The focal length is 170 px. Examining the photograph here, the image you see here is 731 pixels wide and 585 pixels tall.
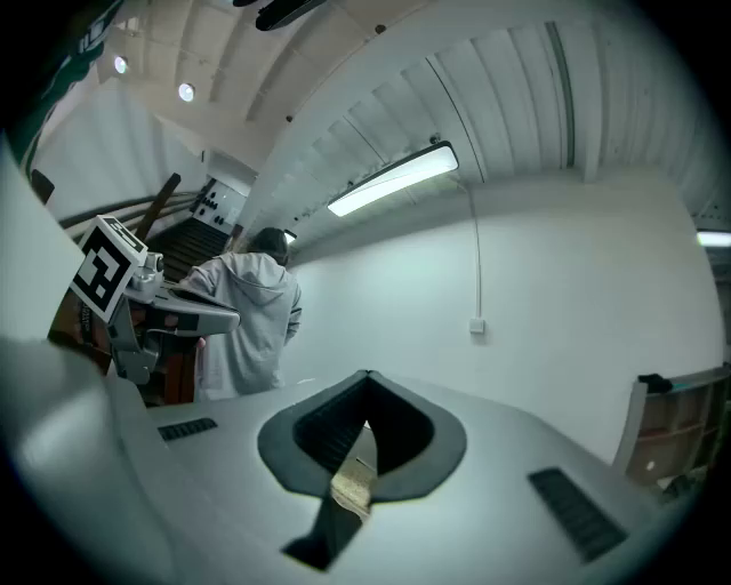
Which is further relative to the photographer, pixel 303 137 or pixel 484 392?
pixel 303 137

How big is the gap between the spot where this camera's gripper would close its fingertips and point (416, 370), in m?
1.165

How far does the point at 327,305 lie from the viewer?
2057 millimetres

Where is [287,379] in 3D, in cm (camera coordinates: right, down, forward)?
(-108.7, 122.7, 210.1)

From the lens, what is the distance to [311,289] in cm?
247.3

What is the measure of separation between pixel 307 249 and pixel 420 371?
2.870 metres

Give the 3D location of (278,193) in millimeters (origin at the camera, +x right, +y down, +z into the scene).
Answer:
(-1141, -1258, 1920)

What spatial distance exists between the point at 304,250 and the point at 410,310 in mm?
2667

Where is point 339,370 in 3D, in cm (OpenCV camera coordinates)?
(-25.4, 76.6, 155.4)

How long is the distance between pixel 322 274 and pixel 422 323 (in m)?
1.637

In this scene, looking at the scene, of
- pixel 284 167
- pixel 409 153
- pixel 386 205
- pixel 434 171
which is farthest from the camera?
pixel 386 205

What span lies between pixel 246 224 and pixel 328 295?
6.399ft

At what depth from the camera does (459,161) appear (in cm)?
110.3

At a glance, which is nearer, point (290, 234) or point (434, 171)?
point (434, 171)

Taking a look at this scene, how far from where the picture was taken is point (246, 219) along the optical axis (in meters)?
2.320

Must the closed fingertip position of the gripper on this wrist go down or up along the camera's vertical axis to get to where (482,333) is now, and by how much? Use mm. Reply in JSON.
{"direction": "down", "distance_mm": 203}

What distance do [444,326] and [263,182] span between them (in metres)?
2.305

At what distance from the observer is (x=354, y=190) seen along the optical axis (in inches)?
49.94

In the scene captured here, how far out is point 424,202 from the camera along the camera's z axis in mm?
1599

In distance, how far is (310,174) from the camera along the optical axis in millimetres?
1573

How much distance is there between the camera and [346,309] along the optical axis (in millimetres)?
1799

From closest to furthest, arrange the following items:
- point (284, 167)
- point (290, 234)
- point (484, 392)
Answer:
point (484, 392)
point (284, 167)
point (290, 234)

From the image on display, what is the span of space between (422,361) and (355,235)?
1.700m

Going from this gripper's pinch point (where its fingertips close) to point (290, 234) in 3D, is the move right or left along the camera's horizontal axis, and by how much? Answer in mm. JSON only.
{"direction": "left", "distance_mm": 1052}

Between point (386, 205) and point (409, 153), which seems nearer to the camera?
point (409, 153)

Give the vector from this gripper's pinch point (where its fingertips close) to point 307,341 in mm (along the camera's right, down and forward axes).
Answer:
(-732, 582, 1964)

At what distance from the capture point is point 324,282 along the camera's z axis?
2.280 m
